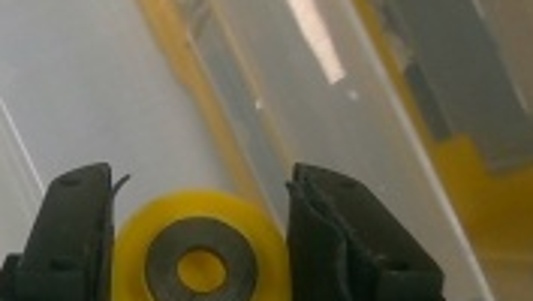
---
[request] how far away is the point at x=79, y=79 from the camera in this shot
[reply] 38.0 centimetres
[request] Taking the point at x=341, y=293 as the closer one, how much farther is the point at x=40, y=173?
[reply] 28.5 centimetres
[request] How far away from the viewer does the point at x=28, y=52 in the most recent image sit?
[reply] 37.4 centimetres
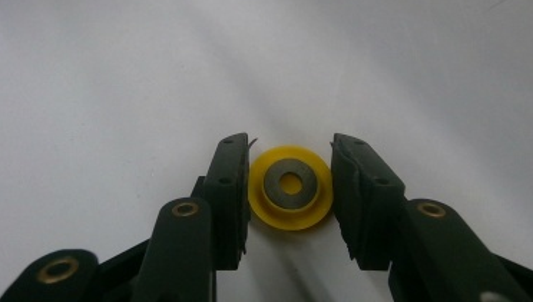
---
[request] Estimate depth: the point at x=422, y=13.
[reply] 15.4 centimetres
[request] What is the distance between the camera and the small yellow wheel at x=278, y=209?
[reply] 9.0 centimetres
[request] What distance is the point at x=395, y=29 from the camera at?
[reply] 14.9 centimetres
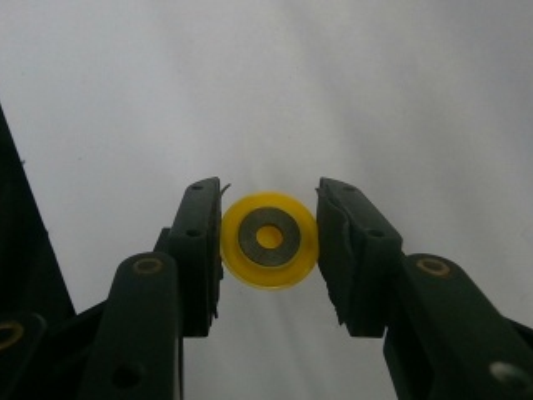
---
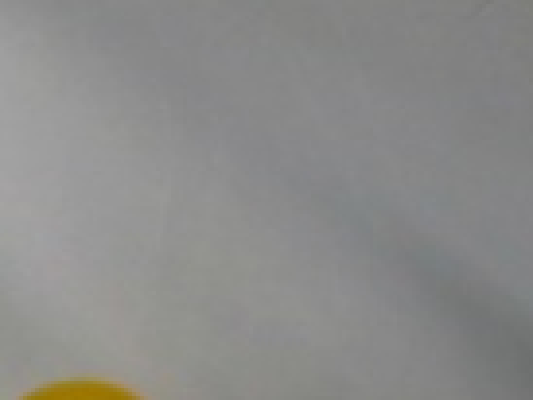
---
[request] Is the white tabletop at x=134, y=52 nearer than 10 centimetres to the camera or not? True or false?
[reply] False
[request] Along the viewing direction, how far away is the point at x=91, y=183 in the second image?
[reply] 11.1 centimetres
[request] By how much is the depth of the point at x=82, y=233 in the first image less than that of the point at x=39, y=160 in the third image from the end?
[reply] 3.3 centimetres
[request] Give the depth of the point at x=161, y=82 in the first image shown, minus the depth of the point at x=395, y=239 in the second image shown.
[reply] 32.1 centimetres
